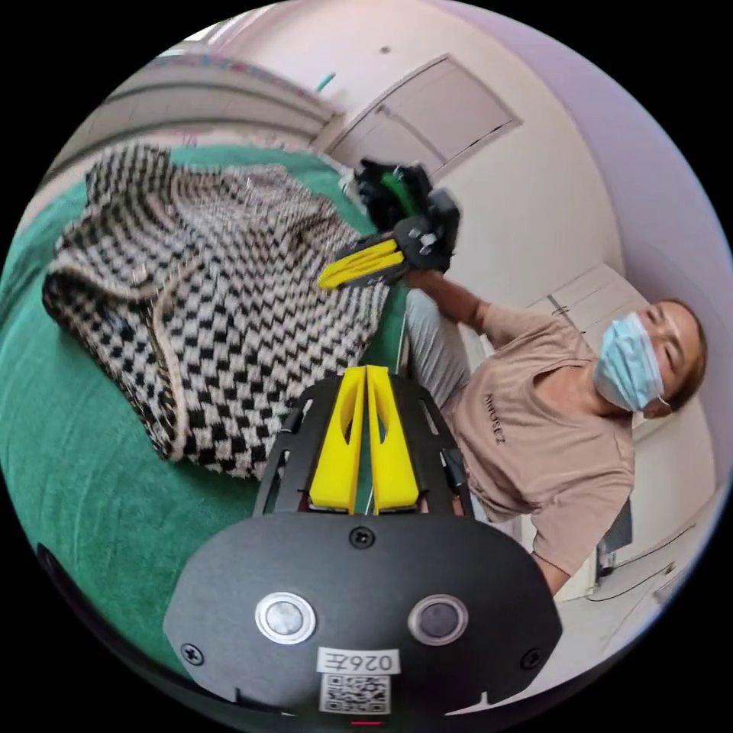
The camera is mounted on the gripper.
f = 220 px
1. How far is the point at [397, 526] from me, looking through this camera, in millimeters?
About 48mm.
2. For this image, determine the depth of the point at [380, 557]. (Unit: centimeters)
Depth: 4.2cm.
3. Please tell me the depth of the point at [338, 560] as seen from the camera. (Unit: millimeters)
Its depth is about 41mm.
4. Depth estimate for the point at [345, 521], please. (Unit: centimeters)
I'd estimate 4.9cm.
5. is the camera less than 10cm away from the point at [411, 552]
Yes.
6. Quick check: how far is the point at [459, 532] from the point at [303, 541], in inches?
Somewhere around 1.6in.
